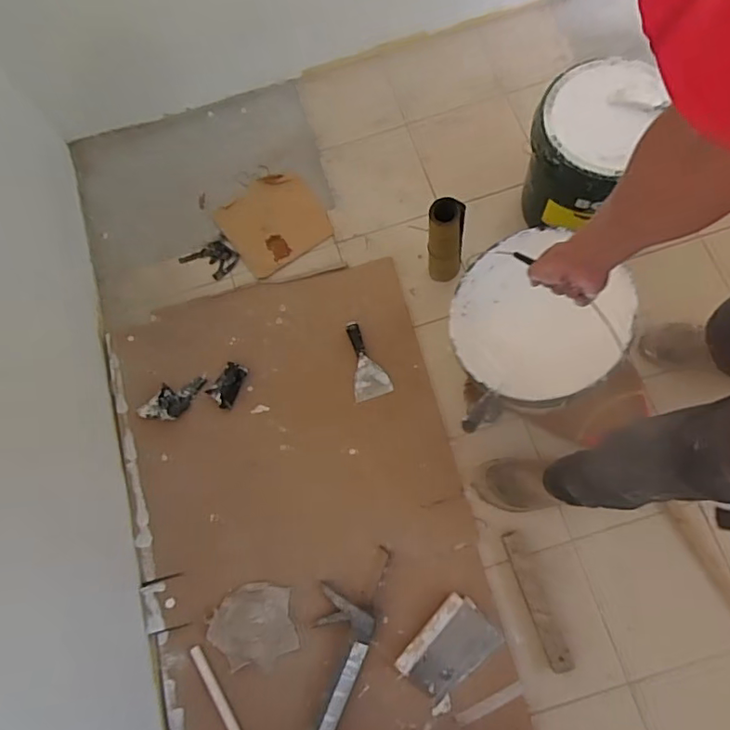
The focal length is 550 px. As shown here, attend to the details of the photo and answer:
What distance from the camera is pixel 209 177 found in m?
1.686

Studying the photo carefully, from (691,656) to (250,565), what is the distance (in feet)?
3.411

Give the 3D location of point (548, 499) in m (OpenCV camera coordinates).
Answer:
(0.426, 0.312, 1.278)

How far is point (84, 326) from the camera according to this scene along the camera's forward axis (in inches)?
60.61

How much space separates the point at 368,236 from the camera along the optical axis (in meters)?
1.588

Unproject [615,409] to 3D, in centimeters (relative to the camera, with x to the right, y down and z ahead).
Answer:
(60.8, 10.7, 133.5)

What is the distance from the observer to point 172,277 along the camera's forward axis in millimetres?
1614

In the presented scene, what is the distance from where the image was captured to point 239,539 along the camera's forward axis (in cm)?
137.3

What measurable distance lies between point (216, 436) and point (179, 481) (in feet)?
0.480

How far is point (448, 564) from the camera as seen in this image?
4.290 feet

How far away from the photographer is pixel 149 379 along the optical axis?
1488 millimetres

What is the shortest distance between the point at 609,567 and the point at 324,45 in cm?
173.1

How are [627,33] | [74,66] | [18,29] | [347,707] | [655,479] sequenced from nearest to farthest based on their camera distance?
[655,479], [347,707], [18,29], [74,66], [627,33]

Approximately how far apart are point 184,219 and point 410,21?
95.0 centimetres

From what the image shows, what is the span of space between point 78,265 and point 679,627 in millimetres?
1824

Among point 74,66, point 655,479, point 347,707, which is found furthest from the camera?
point 74,66

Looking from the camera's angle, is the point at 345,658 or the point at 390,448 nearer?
the point at 345,658

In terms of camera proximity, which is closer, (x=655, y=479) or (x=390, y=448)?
(x=655, y=479)

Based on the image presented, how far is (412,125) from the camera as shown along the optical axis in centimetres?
170.2

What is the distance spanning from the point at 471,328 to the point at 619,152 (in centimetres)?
54.4

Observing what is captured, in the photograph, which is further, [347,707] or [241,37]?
[241,37]

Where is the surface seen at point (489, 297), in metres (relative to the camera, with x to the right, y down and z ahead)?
(0.232, -0.125, 1.023)

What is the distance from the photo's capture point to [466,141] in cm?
165.1
